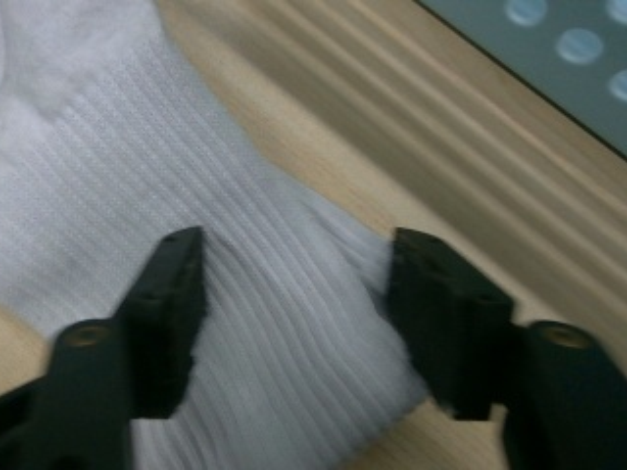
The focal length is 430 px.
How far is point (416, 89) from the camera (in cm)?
12.1
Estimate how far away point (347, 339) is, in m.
0.094
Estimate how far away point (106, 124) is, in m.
0.101
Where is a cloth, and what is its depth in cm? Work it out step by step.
Pixel: (46, 141)
Endpoints: (20, 314), (224, 110)
Span in the image = sqrt((224 - 20)**2 + (314 - 110)**2) = 288 px
Physical span ~ 6.9 cm
Depth = focal length * physical span / span in the image = 430 * 6.9 / 288 = 10.3 cm
